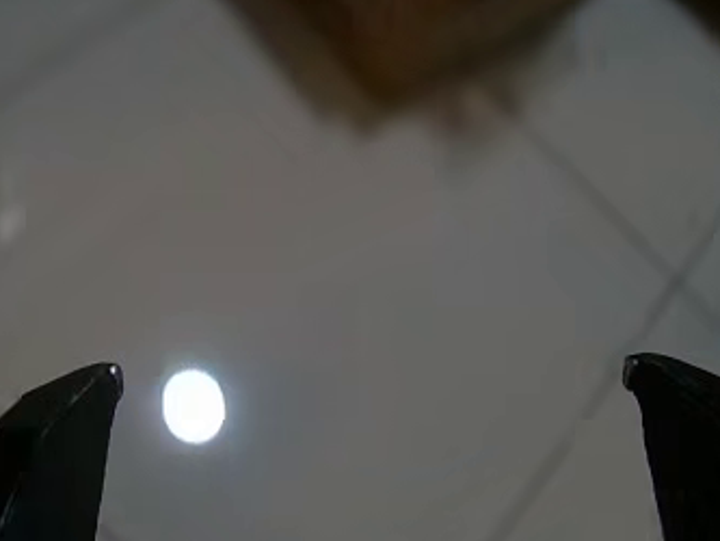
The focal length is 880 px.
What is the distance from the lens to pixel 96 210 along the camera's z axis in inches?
30.76

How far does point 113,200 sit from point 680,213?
621mm

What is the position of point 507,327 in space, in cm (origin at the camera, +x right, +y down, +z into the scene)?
(14.3, 5.6, 87.8)

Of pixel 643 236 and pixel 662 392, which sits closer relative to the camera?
pixel 662 392

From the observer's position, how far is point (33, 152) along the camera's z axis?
0.777 meters

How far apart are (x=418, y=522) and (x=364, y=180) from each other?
0.326m

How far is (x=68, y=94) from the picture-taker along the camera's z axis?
31.44 inches

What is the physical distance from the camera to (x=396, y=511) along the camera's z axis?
2.615ft

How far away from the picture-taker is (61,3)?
2.681 ft

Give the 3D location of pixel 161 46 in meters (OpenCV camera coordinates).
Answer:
(-0.194, -0.218, 0.837)

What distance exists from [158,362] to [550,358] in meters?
0.386

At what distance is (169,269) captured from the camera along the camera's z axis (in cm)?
78.8

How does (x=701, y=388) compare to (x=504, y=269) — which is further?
(x=504, y=269)

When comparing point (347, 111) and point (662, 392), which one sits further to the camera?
point (347, 111)

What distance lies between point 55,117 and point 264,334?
10.98 inches

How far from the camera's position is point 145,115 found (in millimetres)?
816

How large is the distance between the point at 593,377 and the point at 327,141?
356mm

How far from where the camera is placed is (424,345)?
0.846 m

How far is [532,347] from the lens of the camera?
88.5cm

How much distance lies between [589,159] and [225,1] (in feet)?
1.409

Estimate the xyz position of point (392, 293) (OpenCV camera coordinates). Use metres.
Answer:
(0.030, 0.021, 0.848)
